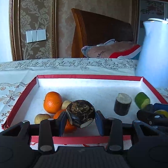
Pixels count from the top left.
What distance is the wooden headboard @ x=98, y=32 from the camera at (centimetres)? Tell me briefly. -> The wooden headboard @ x=98, y=32 is at a depth of 131.6 cm.
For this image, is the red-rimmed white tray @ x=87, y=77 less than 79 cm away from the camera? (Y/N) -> Y
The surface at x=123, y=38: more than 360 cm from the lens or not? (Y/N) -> N
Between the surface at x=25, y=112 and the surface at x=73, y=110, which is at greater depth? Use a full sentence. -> As for the surface at x=25, y=112 and the surface at x=73, y=110, the farther away is the surface at x=25, y=112.
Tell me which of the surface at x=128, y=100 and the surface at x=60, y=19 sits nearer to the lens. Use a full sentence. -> Of the surface at x=60, y=19 and the surface at x=128, y=100, the one nearer the lens is the surface at x=128, y=100.
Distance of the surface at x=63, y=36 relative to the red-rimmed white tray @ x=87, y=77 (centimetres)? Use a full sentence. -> The Euclidean distance from the red-rimmed white tray @ x=87, y=77 to the surface at x=63, y=36 measures 91.6 cm.
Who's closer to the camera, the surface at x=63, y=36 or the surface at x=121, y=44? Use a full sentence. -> Between the surface at x=121, y=44 and the surface at x=63, y=36, the nearer to the camera turns out to be the surface at x=63, y=36.
